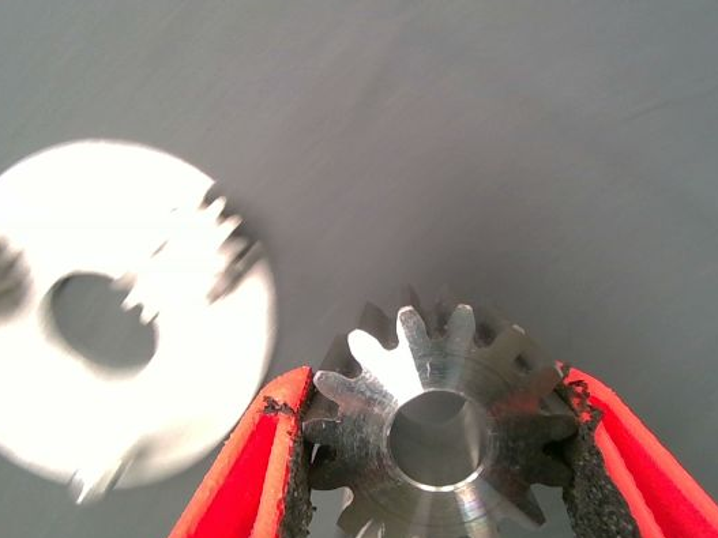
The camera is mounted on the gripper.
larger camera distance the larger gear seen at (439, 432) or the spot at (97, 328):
spot at (97, 328)
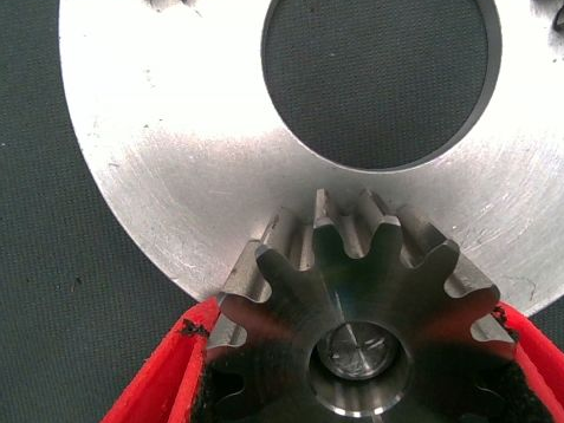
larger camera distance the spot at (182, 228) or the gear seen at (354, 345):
spot at (182, 228)
